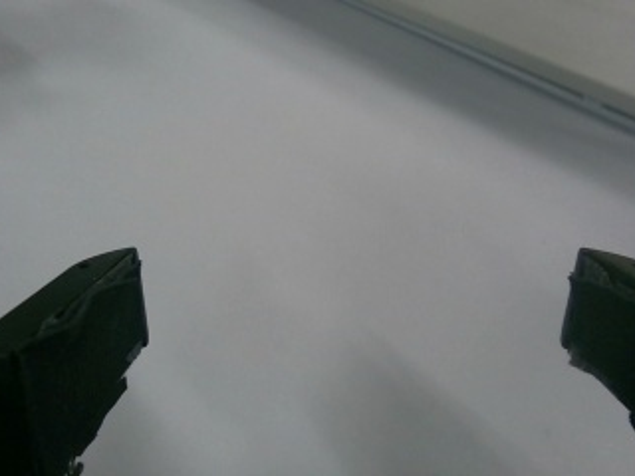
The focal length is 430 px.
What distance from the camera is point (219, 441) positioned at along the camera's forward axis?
13.5cm

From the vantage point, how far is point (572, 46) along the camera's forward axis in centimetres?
22.1

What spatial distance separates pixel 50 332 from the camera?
0.200ft

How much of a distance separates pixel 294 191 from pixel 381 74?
0.318 feet

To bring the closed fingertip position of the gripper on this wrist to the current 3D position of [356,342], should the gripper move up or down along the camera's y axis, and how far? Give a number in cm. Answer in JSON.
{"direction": "down", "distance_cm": 3.0}

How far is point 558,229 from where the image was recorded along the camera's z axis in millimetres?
174

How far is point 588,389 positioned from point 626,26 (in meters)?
0.201

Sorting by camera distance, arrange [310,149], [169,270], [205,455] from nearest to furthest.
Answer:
[205,455]
[169,270]
[310,149]

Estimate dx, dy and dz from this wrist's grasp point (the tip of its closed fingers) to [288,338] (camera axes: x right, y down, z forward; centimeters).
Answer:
(-1.8, 2.9, 4.1)

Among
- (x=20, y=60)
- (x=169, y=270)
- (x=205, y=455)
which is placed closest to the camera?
(x=205, y=455)

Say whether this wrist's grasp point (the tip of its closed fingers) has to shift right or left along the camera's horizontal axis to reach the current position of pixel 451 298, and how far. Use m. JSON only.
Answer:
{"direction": "right", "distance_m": 0.041}

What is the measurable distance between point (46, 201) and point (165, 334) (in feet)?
0.319

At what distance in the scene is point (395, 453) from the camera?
0.427 feet

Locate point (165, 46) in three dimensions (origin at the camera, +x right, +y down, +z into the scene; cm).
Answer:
(-9.6, -12.1, 27.1)

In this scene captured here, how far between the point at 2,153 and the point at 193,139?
0.099 meters

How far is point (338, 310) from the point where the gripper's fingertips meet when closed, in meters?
0.051

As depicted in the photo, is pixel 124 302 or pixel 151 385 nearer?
pixel 124 302

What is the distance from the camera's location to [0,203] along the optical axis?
0.199m

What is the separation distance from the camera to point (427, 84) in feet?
0.766

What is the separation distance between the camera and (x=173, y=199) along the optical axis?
0.641 ft

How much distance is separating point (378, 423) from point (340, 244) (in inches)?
2.74

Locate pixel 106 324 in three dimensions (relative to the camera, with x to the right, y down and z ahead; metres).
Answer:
(-0.036, 0.015, 0.073)

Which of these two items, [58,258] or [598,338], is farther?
[58,258]

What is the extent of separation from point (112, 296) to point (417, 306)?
111 millimetres

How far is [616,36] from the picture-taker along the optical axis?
0.736 ft

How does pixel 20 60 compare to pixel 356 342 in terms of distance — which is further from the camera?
pixel 20 60

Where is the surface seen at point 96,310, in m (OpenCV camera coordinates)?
(-0.037, 0.012, 0.071)
